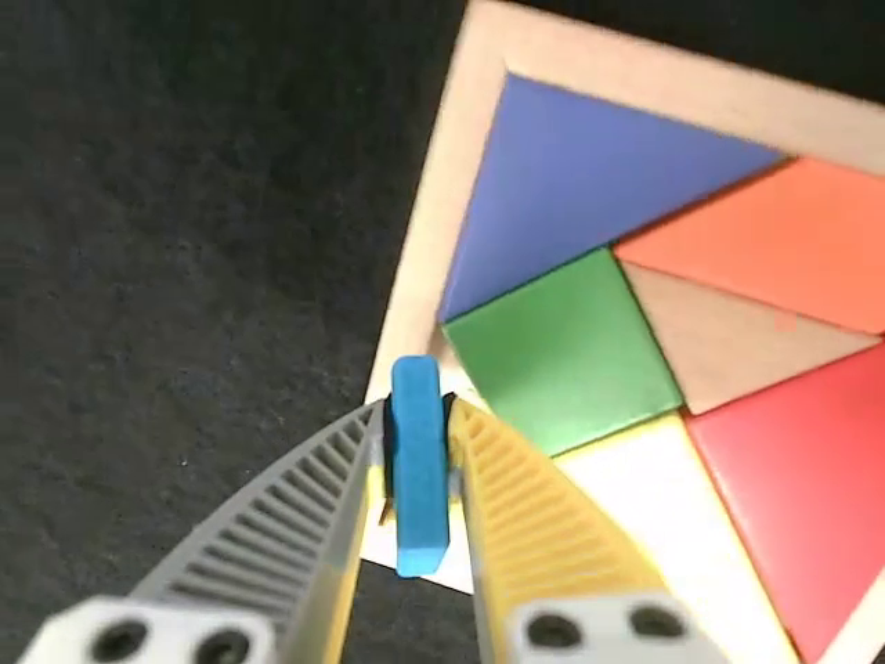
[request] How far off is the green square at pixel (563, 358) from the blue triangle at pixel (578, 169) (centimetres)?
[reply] That's roughly 3.6 centimetres.
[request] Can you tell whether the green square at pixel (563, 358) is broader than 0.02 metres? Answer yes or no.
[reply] Yes.
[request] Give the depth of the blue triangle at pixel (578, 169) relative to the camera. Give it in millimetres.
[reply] Roughly 110 millimetres.
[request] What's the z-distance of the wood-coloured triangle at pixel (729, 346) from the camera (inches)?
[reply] That's 4.6 inches.
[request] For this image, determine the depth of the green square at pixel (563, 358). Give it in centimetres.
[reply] That's 12.2 centimetres.
